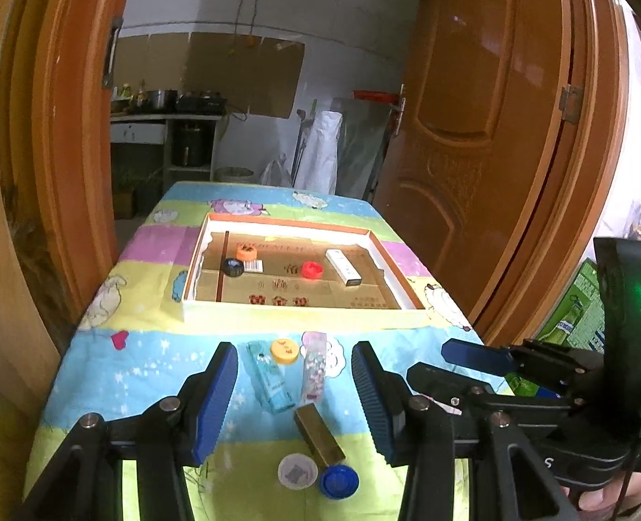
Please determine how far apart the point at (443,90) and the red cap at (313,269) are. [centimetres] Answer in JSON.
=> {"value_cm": 89.4}
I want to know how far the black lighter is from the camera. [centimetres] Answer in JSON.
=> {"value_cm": null}
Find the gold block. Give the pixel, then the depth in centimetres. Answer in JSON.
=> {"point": [320, 435], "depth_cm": 20.0}
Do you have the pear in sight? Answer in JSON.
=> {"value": false}
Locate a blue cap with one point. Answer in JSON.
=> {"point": [338, 482]}
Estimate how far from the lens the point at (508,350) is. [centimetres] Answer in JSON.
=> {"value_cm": 15.8}
